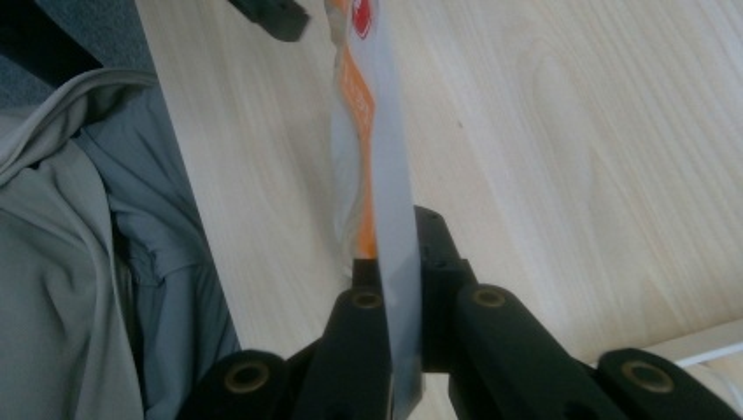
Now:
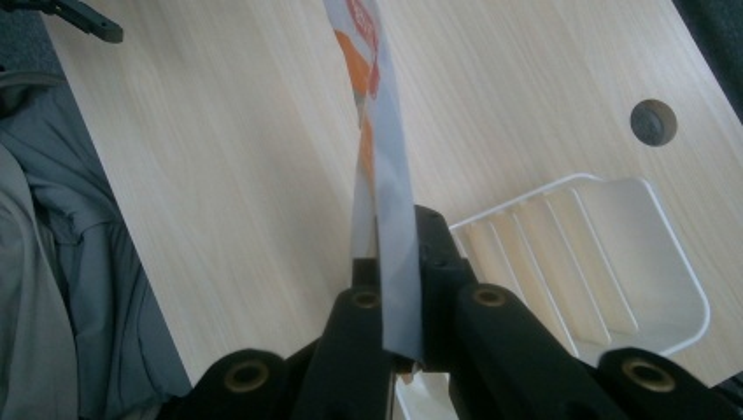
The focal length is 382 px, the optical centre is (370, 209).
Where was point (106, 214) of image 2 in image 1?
[193, 254]
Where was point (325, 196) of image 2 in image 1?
[502, 264]
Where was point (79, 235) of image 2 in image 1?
[161, 278]
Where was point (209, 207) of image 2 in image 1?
[334, 265]
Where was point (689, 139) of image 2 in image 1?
out of view
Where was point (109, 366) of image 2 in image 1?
out of view
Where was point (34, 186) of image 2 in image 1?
[115, 212]
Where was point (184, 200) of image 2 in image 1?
[301, 252]
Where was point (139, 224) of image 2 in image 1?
[238, 281]
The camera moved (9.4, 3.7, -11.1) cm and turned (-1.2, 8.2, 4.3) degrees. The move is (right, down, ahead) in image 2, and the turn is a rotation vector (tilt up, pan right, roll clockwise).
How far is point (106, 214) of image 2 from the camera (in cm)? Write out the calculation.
In image 1: (193, 254)
Lens distortion: small
With the camera's turn undone = (193, 254) rotated by (1.2, -8.2, -4.3) degrees = (126, 266)
Parallax in y = 266 - 214 = 52 px
Pixels from centre = 266 - 209 = 57 px
Depth = (focal length * move down - pixels from centre * move ahead) / parallax = (382 * 3.7 - 57 * (-11.1)) / 52 = (1413.4 - (-632.7)) / 52 = 2046.1 / 52 = 39.3 cm
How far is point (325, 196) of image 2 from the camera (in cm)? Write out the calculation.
In image 1: (502, 264)
Lens distortion: small
With the camera's turn undone = (502, 264) rotated by (1.2, -8.2, -4.3) degrees = (446, 246)
Parallax in x = 446 - 325 = 121 px
Pixels from centre = 446 - 370 = 76 px
Depth = (focal length * move right - pixels from centre * move ahead) / parallax = (382 * 9.4 - 76 * (-11.1)) / 121 = (3590.8 - (-843.6)) / 121 = 4434.4 / 121 = 36.6 cm
